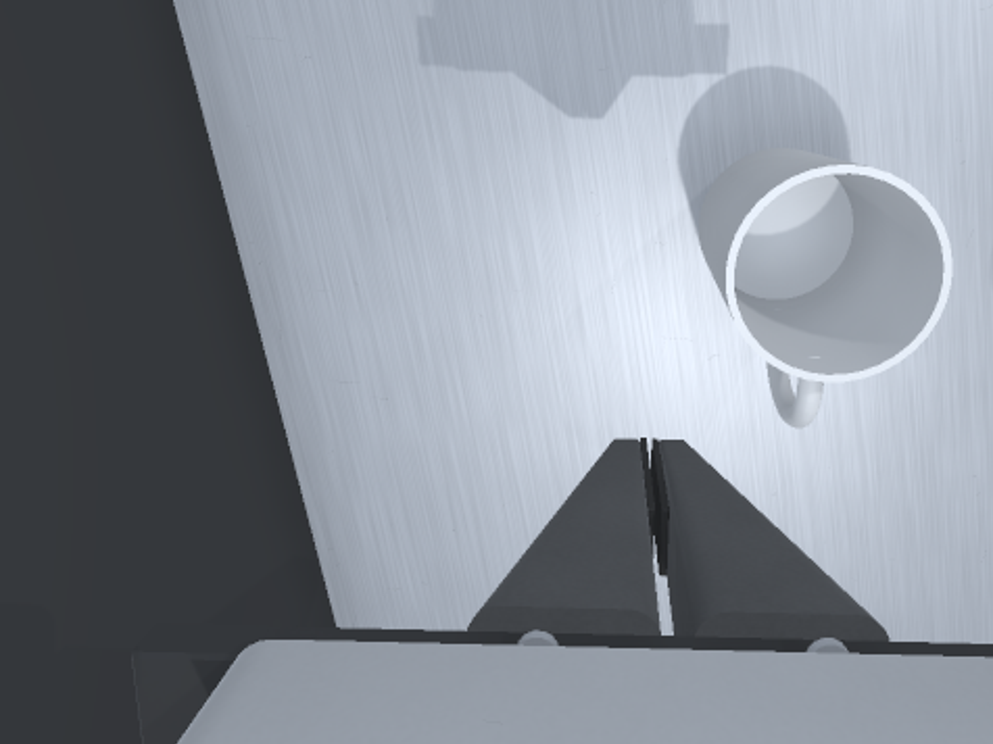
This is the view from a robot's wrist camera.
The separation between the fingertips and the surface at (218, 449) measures 27 centimeters.
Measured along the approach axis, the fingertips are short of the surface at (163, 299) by 17 centimeters.
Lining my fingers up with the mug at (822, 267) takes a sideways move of 10 centimeters to the right.
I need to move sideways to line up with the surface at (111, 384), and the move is 20 centimeters to the left.
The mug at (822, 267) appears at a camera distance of 37 centimeters.
